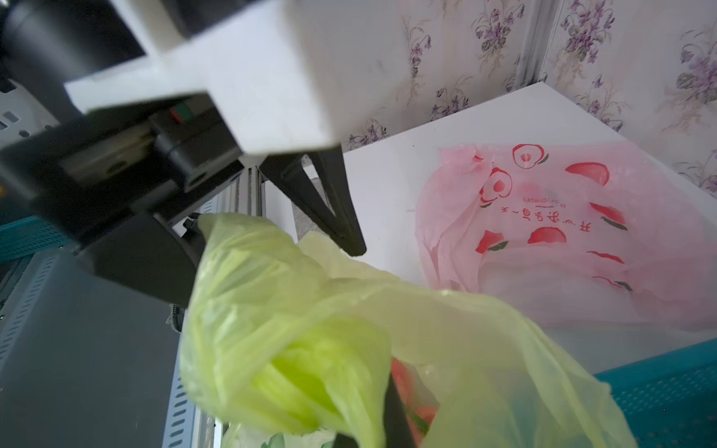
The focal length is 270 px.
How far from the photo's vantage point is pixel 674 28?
0.405m

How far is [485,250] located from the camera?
1.369ft

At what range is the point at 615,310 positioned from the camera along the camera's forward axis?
336mm

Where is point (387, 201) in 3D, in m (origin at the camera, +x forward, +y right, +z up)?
(0.528, 0.057, 0.041)

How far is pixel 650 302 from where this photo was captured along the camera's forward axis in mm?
332

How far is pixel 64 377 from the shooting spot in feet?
1.492

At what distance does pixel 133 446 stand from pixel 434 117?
81.3cm

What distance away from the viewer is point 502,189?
18.32 inches

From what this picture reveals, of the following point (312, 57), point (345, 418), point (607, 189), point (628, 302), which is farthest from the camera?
point (607, 189)

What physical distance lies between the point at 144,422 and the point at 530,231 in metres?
0.616

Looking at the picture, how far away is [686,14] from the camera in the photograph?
0.387 metres

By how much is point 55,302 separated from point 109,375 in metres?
0.242

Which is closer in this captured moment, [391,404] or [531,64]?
[391,404]

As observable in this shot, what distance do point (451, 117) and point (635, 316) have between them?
47.8cm

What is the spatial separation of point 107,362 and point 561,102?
0.973 meters

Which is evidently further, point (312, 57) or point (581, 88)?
point (581, 88)

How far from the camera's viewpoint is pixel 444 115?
0.723 meters

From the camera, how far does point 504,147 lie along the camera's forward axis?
48.2cm

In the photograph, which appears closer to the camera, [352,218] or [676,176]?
[352,218]

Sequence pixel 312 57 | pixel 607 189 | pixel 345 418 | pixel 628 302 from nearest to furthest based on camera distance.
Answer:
pixel 312 57 → pixel 345 418 → pixel 628 302 → pixel 607 189

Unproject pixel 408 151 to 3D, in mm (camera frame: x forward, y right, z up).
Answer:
(597, 112, 147)

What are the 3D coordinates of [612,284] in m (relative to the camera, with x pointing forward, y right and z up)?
(0.353, 0.340, -0.076)

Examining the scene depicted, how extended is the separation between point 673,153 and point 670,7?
21.3 cm
